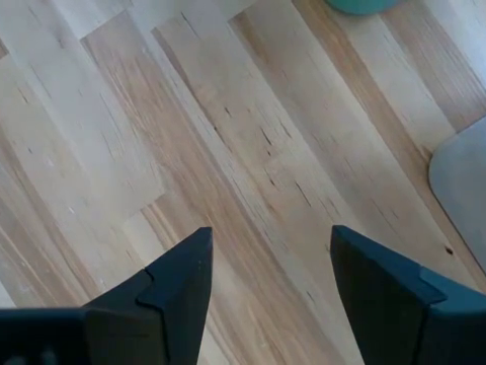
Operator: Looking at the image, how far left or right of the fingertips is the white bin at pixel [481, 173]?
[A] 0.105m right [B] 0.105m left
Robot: A
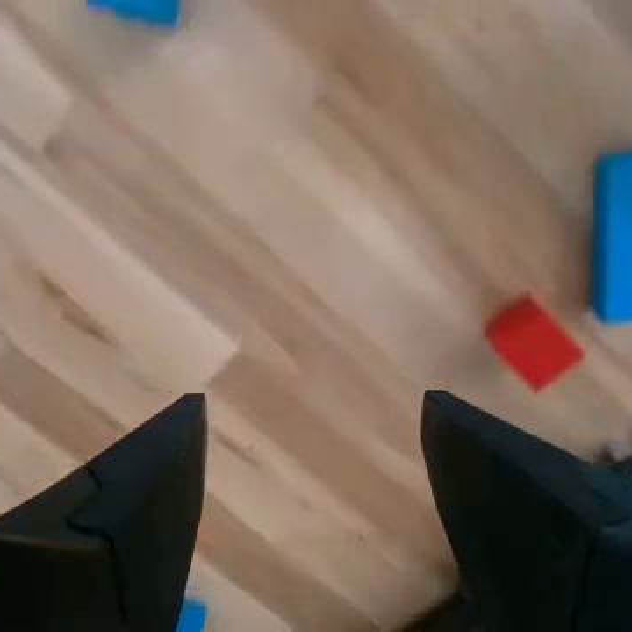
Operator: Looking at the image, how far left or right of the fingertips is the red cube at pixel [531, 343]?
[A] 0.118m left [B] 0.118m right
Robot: B
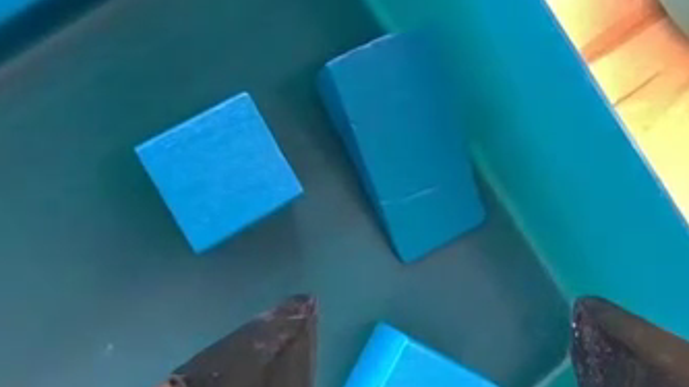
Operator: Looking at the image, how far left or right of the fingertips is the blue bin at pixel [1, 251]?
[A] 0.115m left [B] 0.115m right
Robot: A
